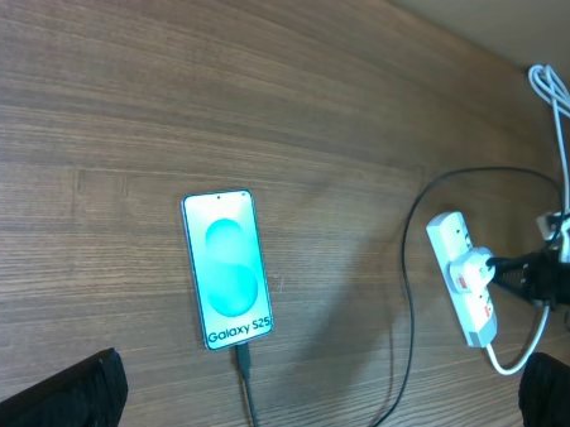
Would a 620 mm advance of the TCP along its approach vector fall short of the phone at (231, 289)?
No.
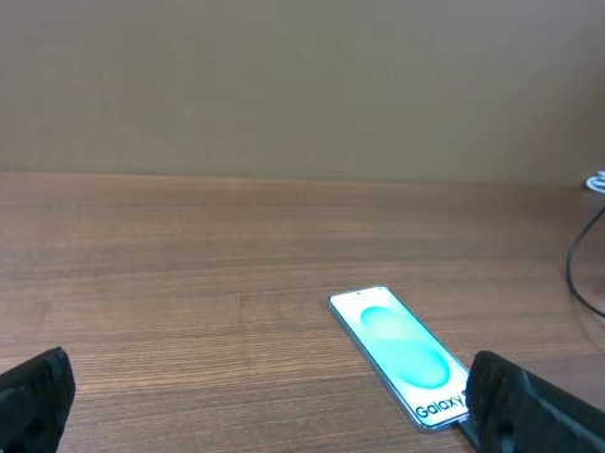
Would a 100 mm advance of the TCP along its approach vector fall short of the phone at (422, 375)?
Yes.
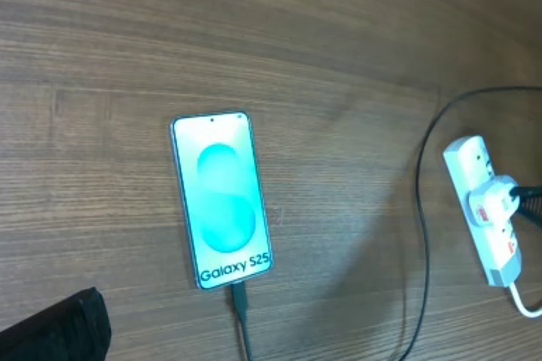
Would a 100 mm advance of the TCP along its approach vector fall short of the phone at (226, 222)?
Yes.
